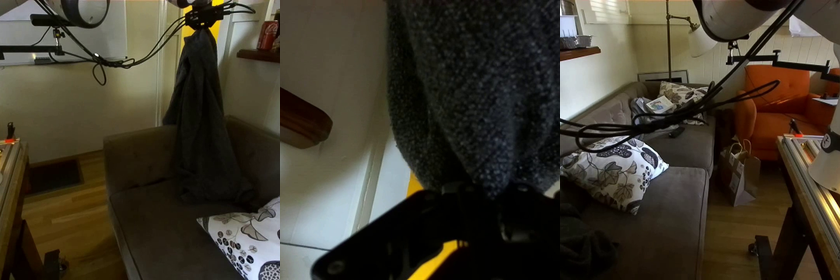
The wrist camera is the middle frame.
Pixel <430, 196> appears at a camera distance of 118 mm.
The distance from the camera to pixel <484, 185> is 127 mm.
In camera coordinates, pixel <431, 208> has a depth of 112 mm.
